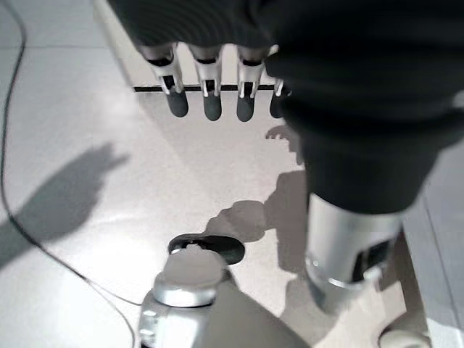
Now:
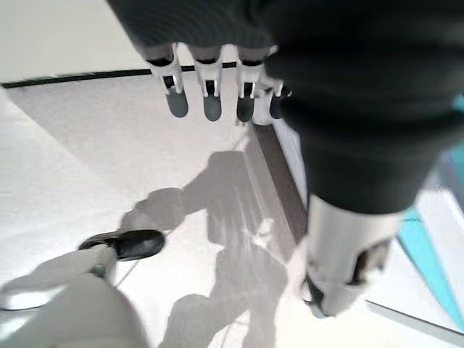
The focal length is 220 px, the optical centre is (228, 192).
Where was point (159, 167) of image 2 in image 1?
[248, 179]
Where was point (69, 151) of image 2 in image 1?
[176, 152]
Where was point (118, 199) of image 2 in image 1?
[208, 203]
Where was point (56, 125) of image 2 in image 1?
[169, 129]
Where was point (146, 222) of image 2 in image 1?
[229, 230]
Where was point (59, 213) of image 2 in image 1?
[159, 206]
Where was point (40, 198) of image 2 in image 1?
[147, 190]
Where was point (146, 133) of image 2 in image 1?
[241, 145]
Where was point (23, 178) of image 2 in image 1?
[137, 170]
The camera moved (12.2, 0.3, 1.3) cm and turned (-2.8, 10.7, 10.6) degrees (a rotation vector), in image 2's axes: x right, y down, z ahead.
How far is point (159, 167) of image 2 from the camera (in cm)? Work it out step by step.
Match in image 1: (248, 179)
Lens distortion: small
Corrected for the turn = (248, 179) rotated by (2.8, -10.7, -10.6) degrees = (203, 169)
Parallax in x = 203 − 159 = 44 px
Pixels from centre = 203 − 228 = -25 px
Depth = (focal length × move right − pixels from centre × move ahead) ÷ parallax = (220 × 12.2 − (-25) × 1.3) ÷ 44 = (2684 − (-32.5)) ÷ 44 = 2716.5 ÷ 44 = 61.7 cm
